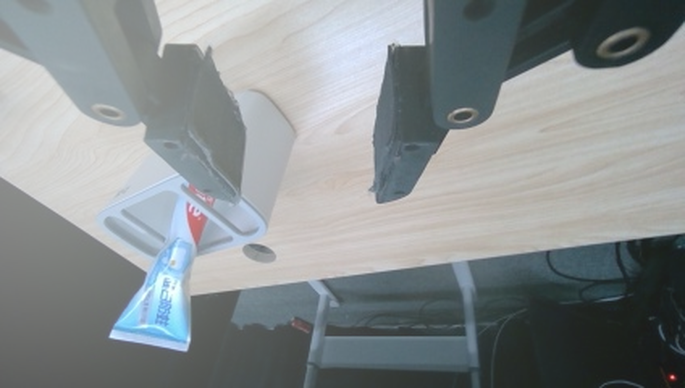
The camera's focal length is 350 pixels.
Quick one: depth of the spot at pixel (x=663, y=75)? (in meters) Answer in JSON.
{"result_m": 0.248}
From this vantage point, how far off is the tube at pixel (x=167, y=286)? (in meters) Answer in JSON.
{"result_m": 0.270}
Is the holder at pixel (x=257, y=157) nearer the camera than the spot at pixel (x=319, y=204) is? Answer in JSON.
{"result": true}
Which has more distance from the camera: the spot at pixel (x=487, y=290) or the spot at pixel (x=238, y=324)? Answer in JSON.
{"result": "spot at pixel (x=238, y=324)"}
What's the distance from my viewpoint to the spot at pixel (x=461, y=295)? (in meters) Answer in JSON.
{"result_m": 1.712}
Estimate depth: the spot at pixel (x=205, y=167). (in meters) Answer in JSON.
{"result_m": 0.083}
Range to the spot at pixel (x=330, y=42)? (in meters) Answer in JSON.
{"result_m": 0.268}
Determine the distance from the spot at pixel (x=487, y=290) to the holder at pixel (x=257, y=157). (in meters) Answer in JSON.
{"result_m": 1.648}
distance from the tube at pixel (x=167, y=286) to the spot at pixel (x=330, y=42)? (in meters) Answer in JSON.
{"result_m": 0.226}
